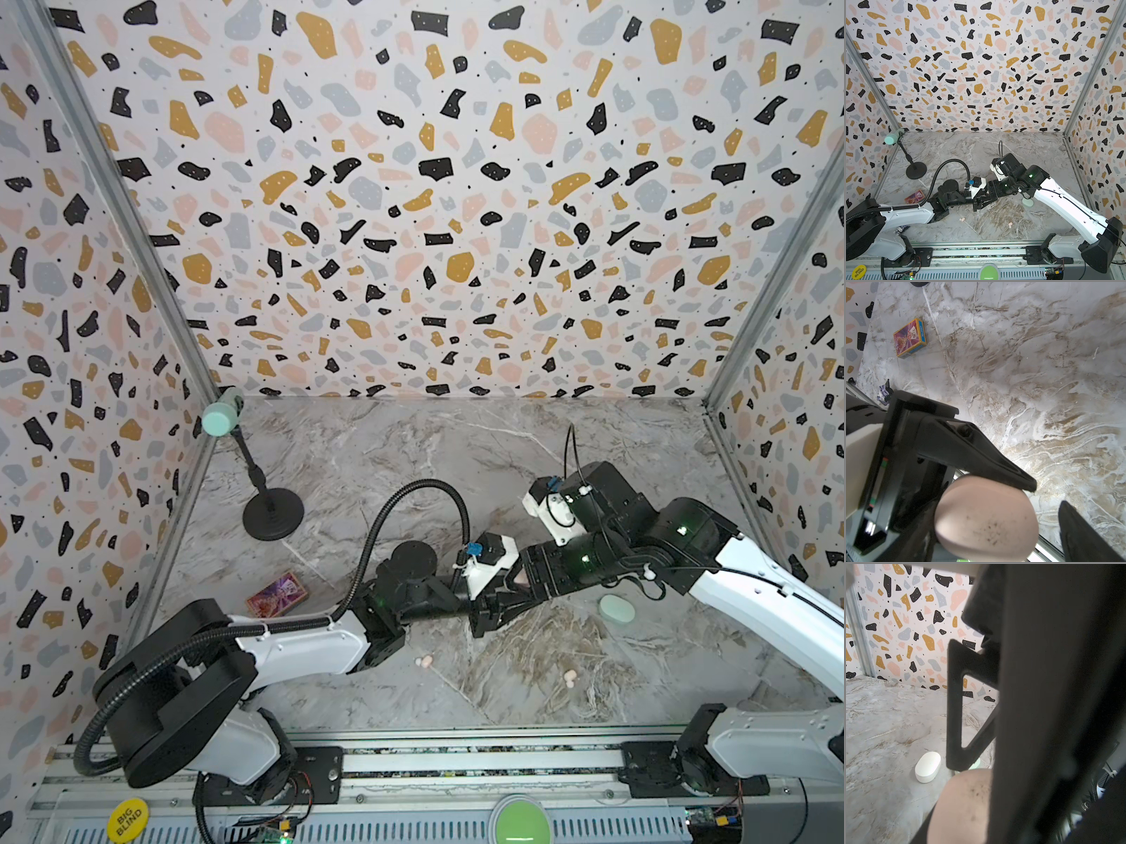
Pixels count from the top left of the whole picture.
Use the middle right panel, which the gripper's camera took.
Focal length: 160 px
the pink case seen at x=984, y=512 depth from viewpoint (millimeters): 88
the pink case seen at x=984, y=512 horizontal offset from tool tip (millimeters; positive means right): -7
